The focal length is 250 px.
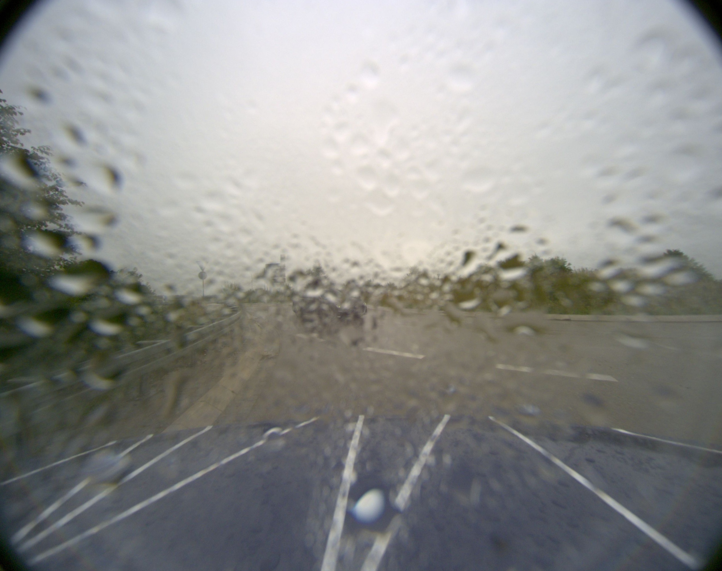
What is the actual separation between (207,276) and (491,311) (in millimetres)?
19161

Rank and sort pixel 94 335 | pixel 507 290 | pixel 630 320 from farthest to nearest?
pixel 507 290 > pixel 630 320 > pixel 94 335

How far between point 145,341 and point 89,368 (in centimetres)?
164

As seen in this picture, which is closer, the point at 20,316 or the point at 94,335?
the point at 20,316

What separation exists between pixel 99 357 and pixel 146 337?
65.5 inches

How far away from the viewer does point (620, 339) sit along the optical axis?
6.65m

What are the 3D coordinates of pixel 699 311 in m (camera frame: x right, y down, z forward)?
(12.29, 0.84, 9.25)

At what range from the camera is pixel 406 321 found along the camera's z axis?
11.0 metres

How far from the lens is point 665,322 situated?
8.25 metres

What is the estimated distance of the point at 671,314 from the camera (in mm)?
9016

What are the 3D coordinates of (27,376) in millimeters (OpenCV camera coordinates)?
(-7761, 2033, 5878)

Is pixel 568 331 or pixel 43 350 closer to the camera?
pixel 43 350

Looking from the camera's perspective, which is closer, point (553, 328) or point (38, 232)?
point (38, 232)

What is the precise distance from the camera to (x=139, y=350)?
7.90 meters

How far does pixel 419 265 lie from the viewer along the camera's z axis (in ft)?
168

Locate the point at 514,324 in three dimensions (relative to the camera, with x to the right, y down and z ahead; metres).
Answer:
(5.75, 1.36, 9.57)

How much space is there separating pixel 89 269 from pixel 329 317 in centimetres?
736

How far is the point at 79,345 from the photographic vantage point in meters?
6.69

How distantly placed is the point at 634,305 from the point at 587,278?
3.94 metres

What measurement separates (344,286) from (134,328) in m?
38.8

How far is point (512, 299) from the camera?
13.2m

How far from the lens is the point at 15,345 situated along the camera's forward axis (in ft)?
18.4

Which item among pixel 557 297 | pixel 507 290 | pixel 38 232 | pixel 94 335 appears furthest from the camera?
pixel 507 290
